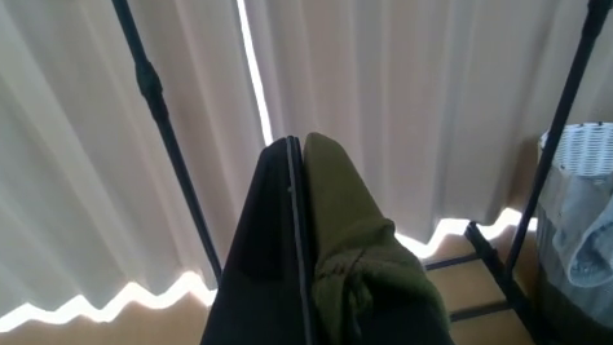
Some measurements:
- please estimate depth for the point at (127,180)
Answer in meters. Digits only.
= 0.953
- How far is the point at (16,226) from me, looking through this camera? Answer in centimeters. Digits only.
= 96.8
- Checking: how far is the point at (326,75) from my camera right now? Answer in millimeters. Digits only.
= 884
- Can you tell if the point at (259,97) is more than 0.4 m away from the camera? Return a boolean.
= True
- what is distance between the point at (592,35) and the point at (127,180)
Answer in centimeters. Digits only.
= 94.1
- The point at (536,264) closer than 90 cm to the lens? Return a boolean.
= False
